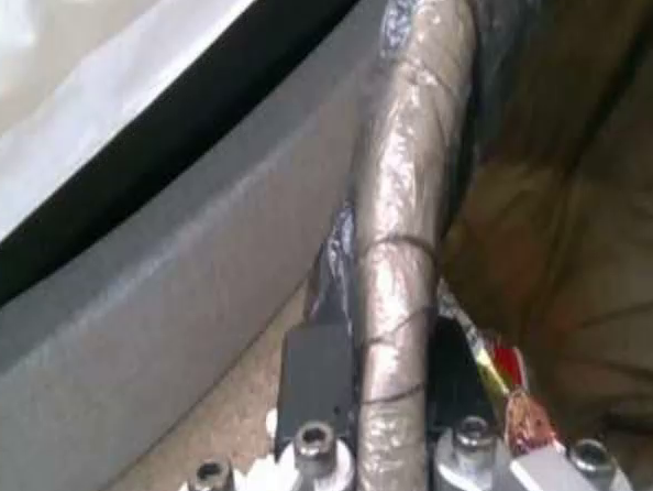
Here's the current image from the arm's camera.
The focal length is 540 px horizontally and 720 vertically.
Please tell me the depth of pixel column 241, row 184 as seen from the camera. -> about 45.5 centimeters
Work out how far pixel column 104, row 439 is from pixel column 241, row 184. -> about 22.3 centimeters
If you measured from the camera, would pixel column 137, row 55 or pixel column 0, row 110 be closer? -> pixel column 0, row 110
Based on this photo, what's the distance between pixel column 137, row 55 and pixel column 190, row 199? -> about 15.8 centimeters
